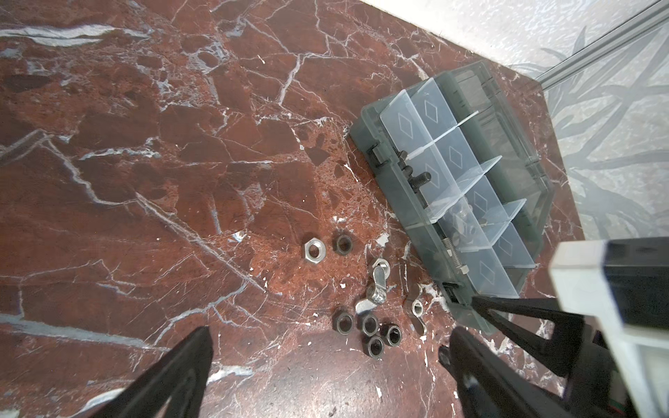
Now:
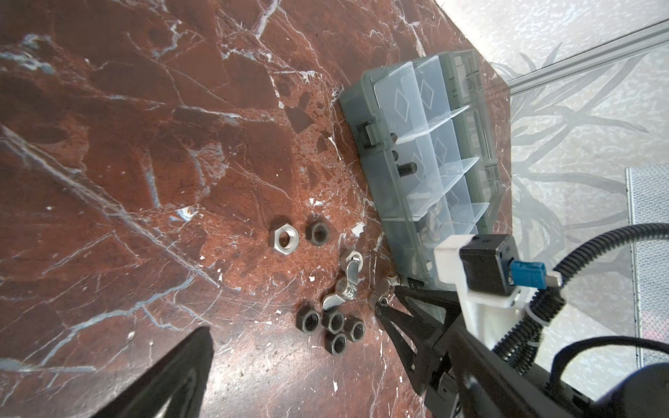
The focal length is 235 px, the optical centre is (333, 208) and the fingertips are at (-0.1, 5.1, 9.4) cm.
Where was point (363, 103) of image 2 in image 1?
[367, 131]
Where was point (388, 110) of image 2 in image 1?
[395, 132]
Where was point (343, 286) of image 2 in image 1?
[372, 291]
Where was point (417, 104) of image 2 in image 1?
[418, 122]
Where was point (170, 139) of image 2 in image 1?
[226, 185]
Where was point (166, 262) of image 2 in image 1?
[227, 272]
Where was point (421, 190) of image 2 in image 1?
[443, 196]
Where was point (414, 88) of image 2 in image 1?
[412, 109]
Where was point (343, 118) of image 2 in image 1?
[355, 147]
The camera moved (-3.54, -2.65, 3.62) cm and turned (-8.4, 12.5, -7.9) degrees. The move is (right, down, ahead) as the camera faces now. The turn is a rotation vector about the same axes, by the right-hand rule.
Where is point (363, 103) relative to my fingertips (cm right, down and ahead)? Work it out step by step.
In image 1: (367, 131)
Lens distortion: small
With the camera's turn undone = (367, 131) rotated by (8.4, -12.5, 7.9) degrees = (329, 94)
Parallax in x = 329 - 363 = -34 px
Pixels from centre = 329 - 333 = -4 px
Depth = (focal length * move right - pixels from centre * move ahead) / parallax = (235 * (-3.54) - (-4) * 3.62) / (-34) = (-831.9 - (-14.48)) / (-34) = -817.42 / (-34) = 24.0 cm
Right of the camera ~ 3.1 cm
Down from the camera ~ -10.1 cm
Offset = (right, down, depth) - fingertips = (3.1, -10.1, 24.0) - (-0.1, 5.1, 9.4) = (3.2, -15.2, 14.6) cm
Is that point where the fingertips would close? no
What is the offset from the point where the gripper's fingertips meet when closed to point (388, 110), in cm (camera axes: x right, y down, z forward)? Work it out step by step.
In image 1: (395, 132)
Lens distortion: small
With the camera's turn undone = (395, 132) rotated by (8.4, -12.5, 7.9) degrees = (357, 102)
Parallax in x = 357 - 388 = -31 px
Pixels from centre = 357 - 333 = 24 px
Depth = (focal length * move right - pixels from centre * move ahead) / parallax = (235 * (-3.54) - 24 * 3.62) / (-31) = (-831.9 - 86.88) / (-31) = -918.78 / (-31) = 29.6 cm
Right of the camera ~ 7.0 cm
Down from the camera ~ -11.5 cm
Offset = (right, down, depth) - fingertips = (7.0, -11.5, 29.6) - (-0.1, 5.1, 9.4) = (7.1, -16.6, 20.2) cm
Is that point where the fingertips would close? no
